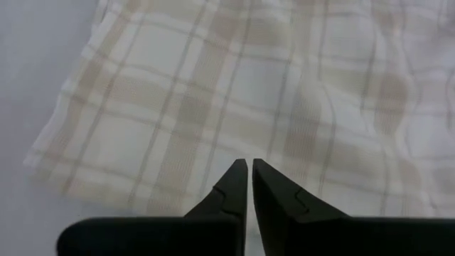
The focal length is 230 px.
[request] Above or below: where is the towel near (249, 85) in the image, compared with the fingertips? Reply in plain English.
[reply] The towel near (249, 85) appears above the fingertips in the image.
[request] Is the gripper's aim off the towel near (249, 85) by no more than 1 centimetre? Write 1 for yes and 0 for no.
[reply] 0
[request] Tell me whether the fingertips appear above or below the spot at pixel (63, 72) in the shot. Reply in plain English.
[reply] The fingertips appear below the spot at pixel (63, 72) in the shot.
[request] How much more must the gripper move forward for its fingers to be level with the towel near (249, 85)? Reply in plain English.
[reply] Along the tool axis, the towel near (249, 85) sits beyond the tool tip by 8.0 centimetres.
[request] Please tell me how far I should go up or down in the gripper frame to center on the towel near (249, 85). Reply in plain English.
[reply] The TCP, moving up or down in the end effector's frame to center on the towel near (249, 85), needs to go 2.5 centimetres up.
